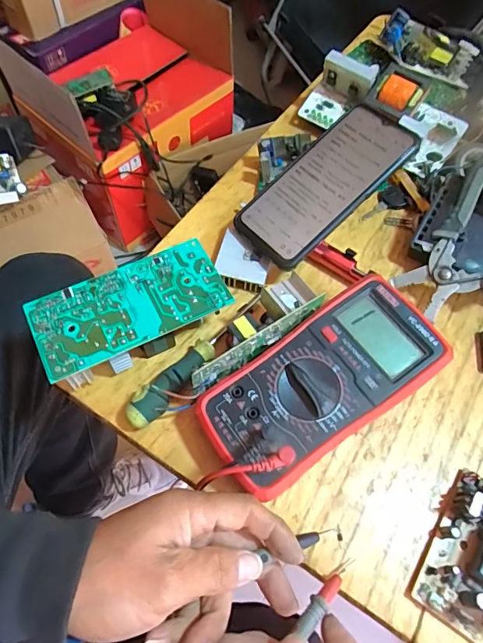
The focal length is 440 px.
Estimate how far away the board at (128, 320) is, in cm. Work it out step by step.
Edge pixels: (35, 347), (216, 269)
Physical size across the line of sight ≈ 16.0 cm
Size in pixels = sqrt((216 - 35)^2 + (347 - 269)^2) = 197 px
Distance = focal length * physical size / size in pixels = 440 * 16.0 / 197 = 35.7 cm
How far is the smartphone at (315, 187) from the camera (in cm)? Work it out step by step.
Edge pixels: (256, 250), (395, 121)
Physical size across the line of sight ≈ 17.0 cm
Size in pixels = sqrt((395 - 256)^2 + (250 - 121)^2) = 190 px
Distance = focal length * physical size / size in pixels = 440 * 17.0 / 190 = 39.4 cm
